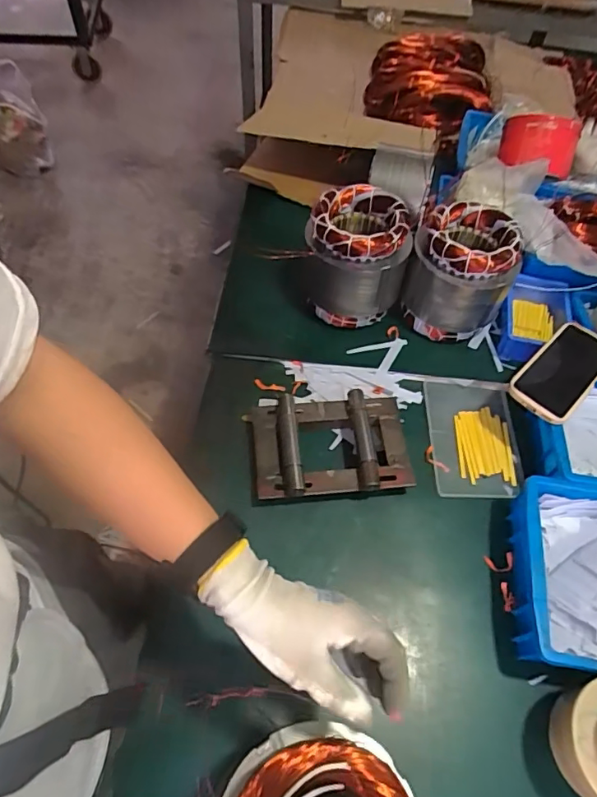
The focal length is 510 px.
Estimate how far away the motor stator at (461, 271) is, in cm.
76.5
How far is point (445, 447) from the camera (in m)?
0.700
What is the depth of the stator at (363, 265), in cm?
76.6
